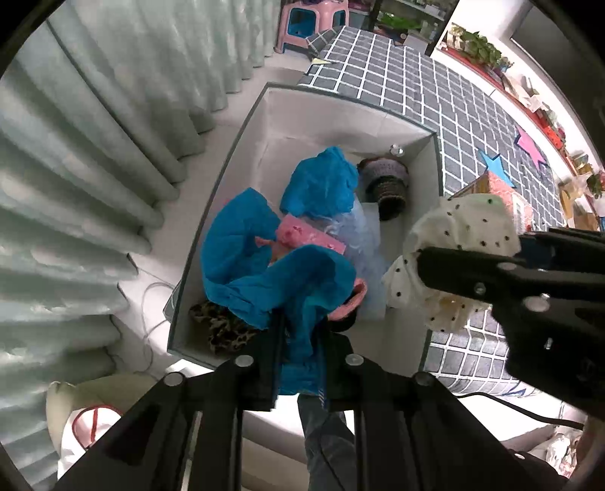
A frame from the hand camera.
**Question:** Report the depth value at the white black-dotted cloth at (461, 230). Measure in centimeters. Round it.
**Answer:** 8 centimeters

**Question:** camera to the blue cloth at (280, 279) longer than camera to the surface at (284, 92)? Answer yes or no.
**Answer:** no

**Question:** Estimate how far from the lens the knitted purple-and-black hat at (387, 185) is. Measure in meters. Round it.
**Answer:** 0.24 meters

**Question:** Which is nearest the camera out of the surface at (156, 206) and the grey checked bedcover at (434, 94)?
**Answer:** the grey checked bedcover at (434, 94)

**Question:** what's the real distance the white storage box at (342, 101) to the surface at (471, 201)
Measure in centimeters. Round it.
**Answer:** 20 centimeters

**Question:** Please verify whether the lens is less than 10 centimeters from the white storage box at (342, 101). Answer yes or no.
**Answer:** no

